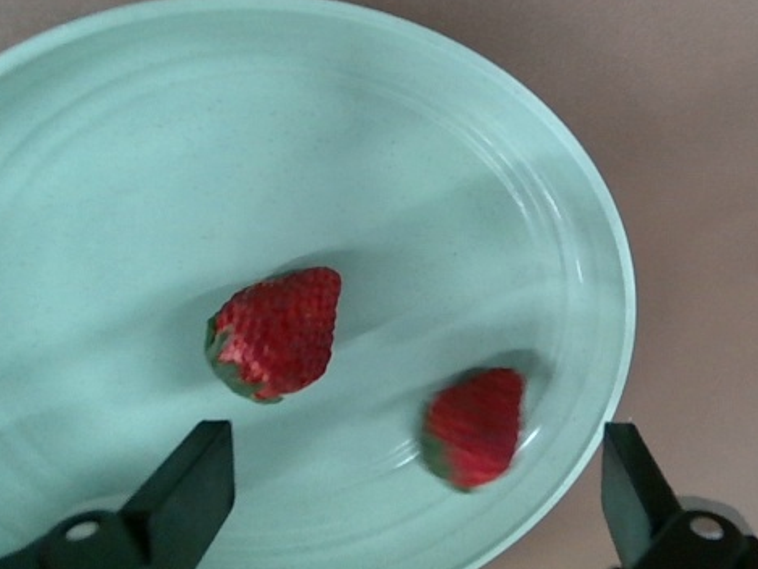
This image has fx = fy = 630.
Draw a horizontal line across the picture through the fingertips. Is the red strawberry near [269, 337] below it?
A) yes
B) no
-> B
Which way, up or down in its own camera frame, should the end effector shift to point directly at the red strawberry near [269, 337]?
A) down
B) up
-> B
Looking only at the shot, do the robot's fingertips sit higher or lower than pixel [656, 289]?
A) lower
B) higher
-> A
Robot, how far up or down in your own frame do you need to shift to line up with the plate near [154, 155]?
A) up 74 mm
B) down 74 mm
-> A
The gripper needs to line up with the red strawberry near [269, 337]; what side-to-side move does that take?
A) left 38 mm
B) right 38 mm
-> A
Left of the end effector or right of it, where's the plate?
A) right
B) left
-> B
